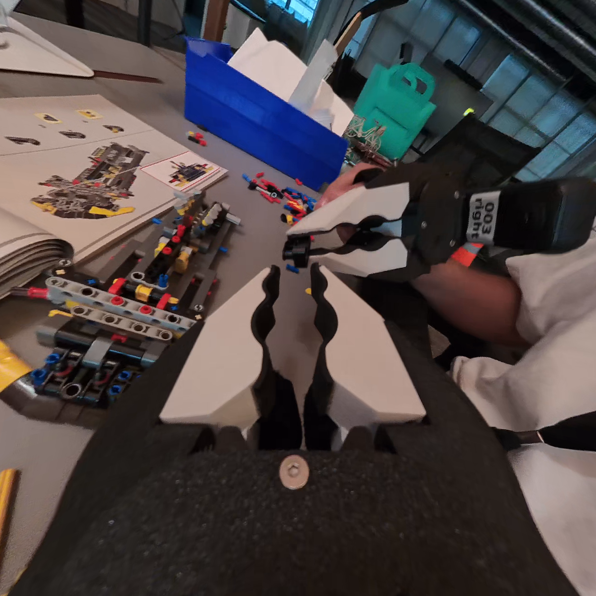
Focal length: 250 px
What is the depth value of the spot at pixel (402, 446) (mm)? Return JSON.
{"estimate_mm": 58}

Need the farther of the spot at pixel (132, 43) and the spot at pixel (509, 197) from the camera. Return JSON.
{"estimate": "spot at pixel (132, 43)"}

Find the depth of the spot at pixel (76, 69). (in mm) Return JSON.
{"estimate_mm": 360}

